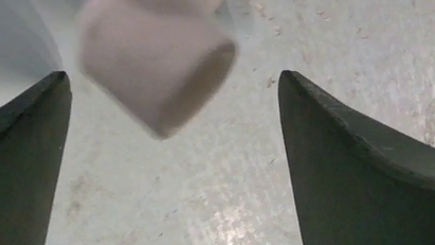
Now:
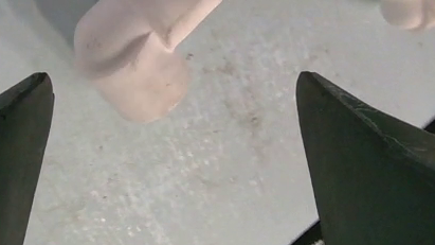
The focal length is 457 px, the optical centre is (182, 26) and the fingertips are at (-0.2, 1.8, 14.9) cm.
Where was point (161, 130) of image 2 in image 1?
[232, 167]
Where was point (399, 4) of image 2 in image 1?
out of view
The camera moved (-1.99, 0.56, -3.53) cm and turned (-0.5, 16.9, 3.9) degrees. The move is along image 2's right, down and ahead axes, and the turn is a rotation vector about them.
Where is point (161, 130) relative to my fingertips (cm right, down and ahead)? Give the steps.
Same point in image 1: (232, 167)
Lens distortion: small
With the camera's turn undone = (232, 167) rotated by (0.5, -16.9, -3.9) degrees = (106, 165)
Parallax in x = 106 − 161 = -55 px
Pixels from centre = 106 − 182 = -76 px
Depth = (focal length × move right − pixels from centre × move ahead) ÷ parallax = (457 × (-1.99) − (-76) × (-3.53)) ÷ (-55) = (-909.43 − 268.28) ÷ (-55) = -1177.71 ÷ (-55) = 21.4 cm
Right of the camera = (x − centre x) × depth ÷ focal length = (161 − 182) × 21.4 ÷ 457 = -1.0 cm
Down from the camera = (y − centre y) × depth ÷ focal length = (130 − 26) × 21.4 ÷ 457 = 4.9 cm
From the fingertips = (right, down, depth) − fingertips = (-1.0, 4.9, 21.4) − (-0.2, 1.8, 14.9) = (-0.8, 3.1, 6.5) cm
Between the fingers? no
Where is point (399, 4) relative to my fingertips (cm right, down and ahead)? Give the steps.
Same point in image 1: out of view, so can't triangulate
Estimated depth ≈ 24.0 cm
Right of the camera = (x − centre x) × depth ÷ focal length = (399 − 182) × 24.0 ÷ 457 = 11.4 cm
Down from the camera = (y − centre y) × depth ÷ focal length = (4 − 26) × 24.0 ÷ 457 = -1.2 cm
From the fingertips = (right, down, depth) − fingertips = (11.4, -1.2, 24.0) − (-0.2, 1.8, 14.9) = (11.6, -3.0, 9.1) cm
Between the fingers? no
